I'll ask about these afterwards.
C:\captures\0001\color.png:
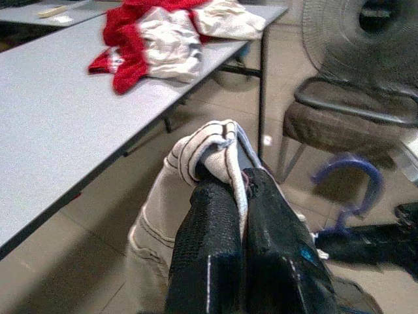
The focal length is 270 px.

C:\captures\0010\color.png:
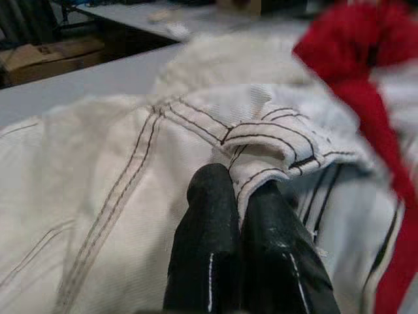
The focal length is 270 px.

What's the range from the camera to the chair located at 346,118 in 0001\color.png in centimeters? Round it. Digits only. 88
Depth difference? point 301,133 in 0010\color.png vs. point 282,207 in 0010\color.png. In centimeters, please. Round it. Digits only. 2
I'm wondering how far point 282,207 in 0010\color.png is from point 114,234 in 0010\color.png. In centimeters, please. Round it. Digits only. 7
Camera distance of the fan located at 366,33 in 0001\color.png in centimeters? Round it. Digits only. 90
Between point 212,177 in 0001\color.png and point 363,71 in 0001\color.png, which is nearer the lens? point 212,177 in 0001\color.png
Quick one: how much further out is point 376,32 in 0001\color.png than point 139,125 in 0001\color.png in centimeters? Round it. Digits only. 45
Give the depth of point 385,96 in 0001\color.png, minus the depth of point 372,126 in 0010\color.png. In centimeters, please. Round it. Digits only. 71
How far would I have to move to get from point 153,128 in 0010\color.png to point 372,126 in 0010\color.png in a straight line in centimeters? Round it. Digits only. 18
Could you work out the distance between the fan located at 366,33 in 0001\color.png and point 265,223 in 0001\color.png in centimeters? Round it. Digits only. 108
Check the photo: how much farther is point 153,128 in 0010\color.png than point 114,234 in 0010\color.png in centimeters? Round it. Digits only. 4
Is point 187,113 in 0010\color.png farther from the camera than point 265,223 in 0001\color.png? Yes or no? Yes
